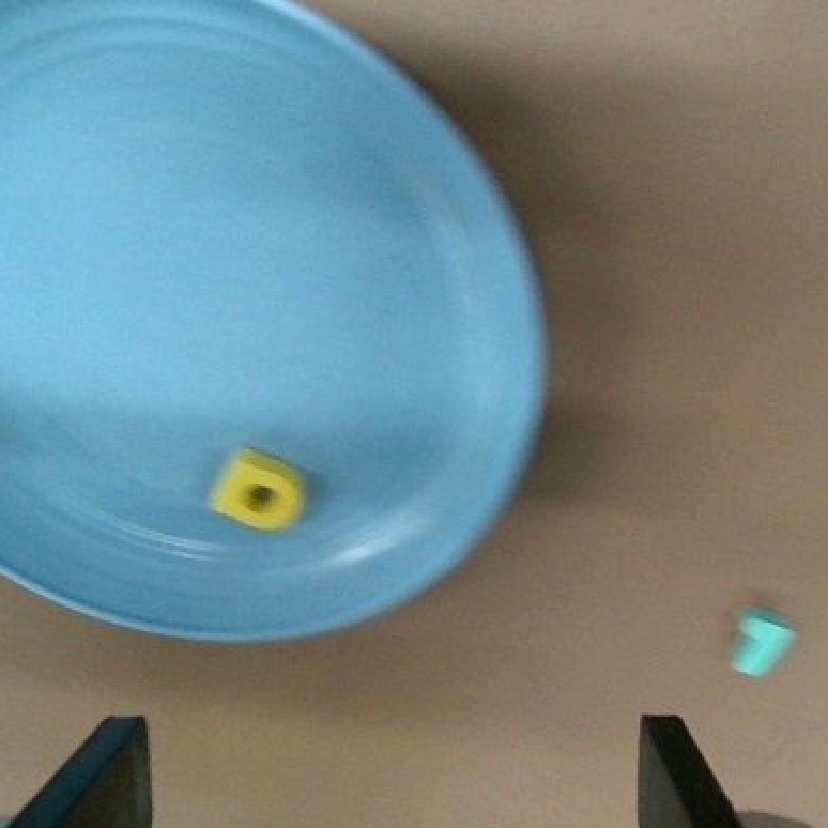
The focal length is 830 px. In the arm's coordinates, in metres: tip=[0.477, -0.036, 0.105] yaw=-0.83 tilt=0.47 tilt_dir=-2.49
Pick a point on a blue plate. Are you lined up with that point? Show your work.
Blue plate: pixel (18, 221)
Going straight down, the gripper lands at: (428, 445)
Gap right in the picture ≈ -0.111 m
Gap up in the picture ≈ 0.069 m
Picture right, in the arm's axes = (cos(yaw), sin(yaw)) = (cos(-0.83), sin(-0.83)) = (0.675, -0.738)
Picture up, in the arm's axes = (-sin(yaw), cos(yaw)) = (0.738, 0.675)
Move = gap right · picture right + gap up · picture up = -0.111 · (0.675, -0.738) + 0.069 · (0.738, 0.675) = (-0.024, 0.128) m
New position = tip + move = (0.477, -0.036) + (-0.024, 0.128) = (0.453, 0.092) m
Length of the move = √((-0.024)² + 0.128²) = 0.130 m
Lined up (within 0.02 m)? 0.130 ≥ 0.02, so no
